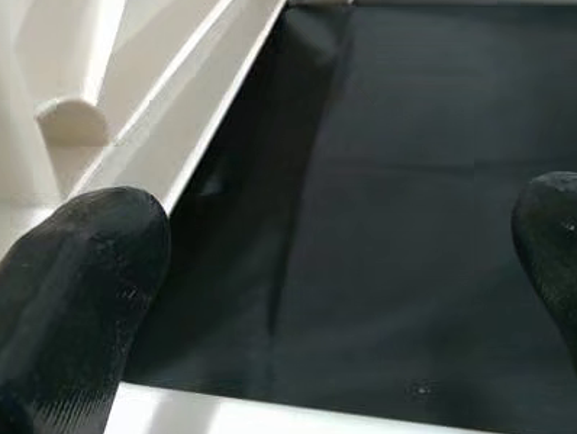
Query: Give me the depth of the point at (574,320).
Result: 8.4 centimetres.
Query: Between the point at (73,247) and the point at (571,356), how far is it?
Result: Looks like 6.9 centimetres.
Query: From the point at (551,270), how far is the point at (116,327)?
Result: Close to 6.3 centimetres.
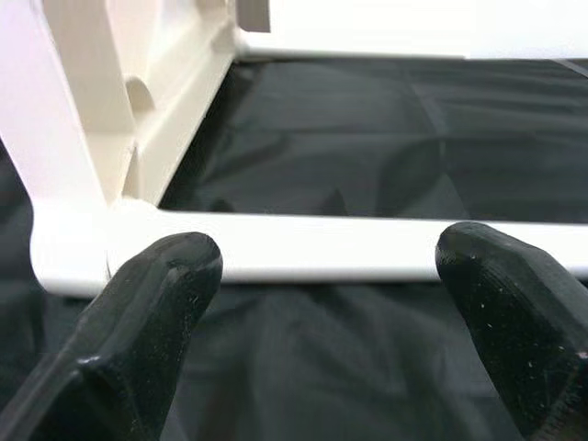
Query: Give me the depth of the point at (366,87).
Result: 49.8 centimetres.
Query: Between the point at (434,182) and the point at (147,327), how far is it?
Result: Looks like 26.6 centimetres.
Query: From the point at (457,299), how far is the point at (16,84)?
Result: Close to 16.0 centimetres.
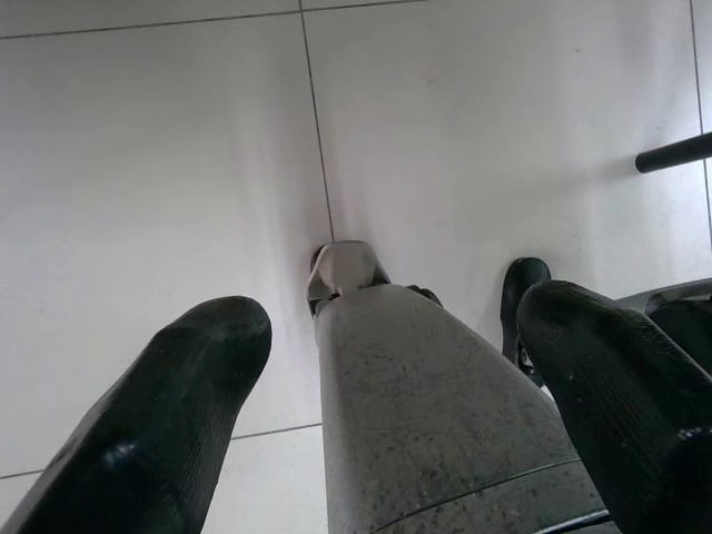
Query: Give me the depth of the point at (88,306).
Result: 62.0 centimetres.
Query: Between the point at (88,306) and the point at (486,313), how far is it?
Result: Looks like 55.6 centimetres.
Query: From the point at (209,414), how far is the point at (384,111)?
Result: Close to 60.0 centimetres.
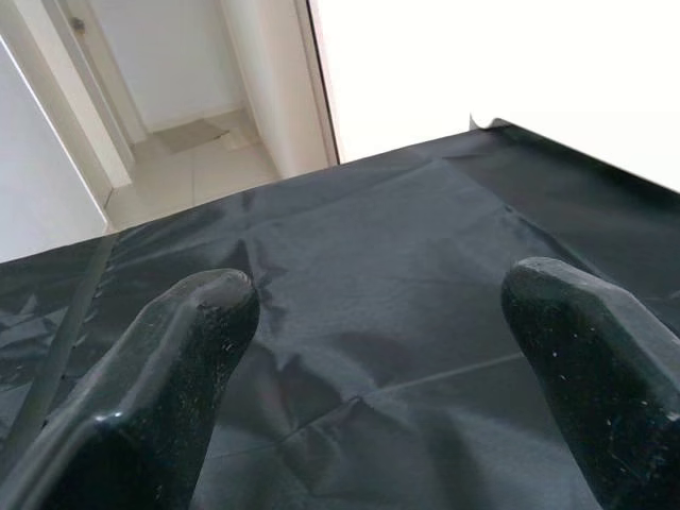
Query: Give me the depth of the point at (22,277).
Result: 42.1 centimetres.
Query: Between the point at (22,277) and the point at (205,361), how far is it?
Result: Looks like 44.9 centimetres.
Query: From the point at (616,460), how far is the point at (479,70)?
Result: Close to 52.2 centimetres.
